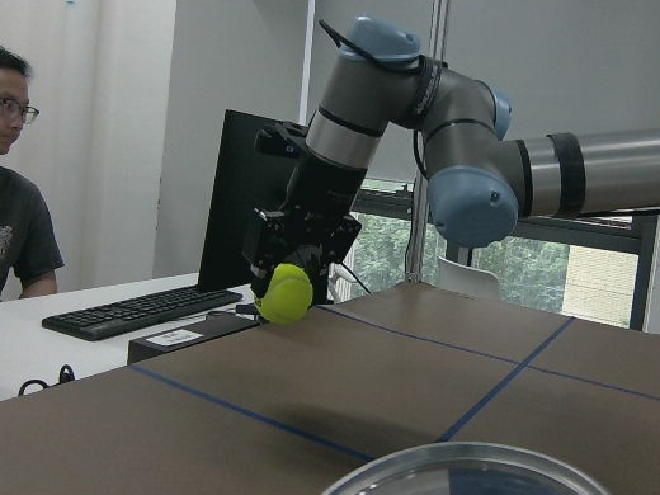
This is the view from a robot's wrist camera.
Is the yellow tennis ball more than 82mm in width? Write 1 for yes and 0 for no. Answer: 0
